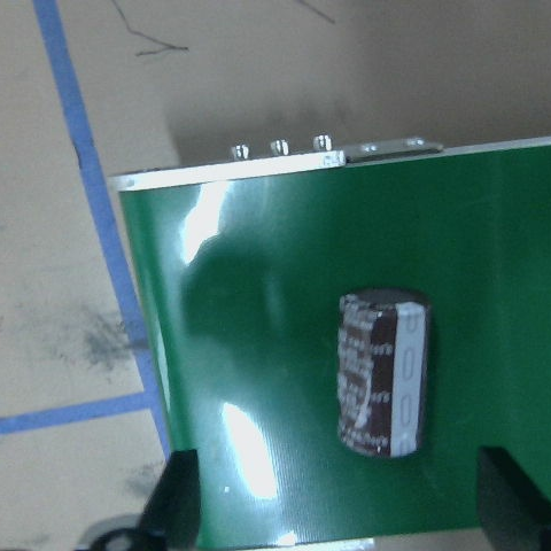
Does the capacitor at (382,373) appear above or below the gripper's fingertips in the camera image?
above
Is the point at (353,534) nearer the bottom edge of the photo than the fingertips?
yes
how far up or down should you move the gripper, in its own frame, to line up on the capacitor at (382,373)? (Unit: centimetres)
up 2.1
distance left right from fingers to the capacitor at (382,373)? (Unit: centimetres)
right 1.9
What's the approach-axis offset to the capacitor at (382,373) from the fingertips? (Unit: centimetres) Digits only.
2.6
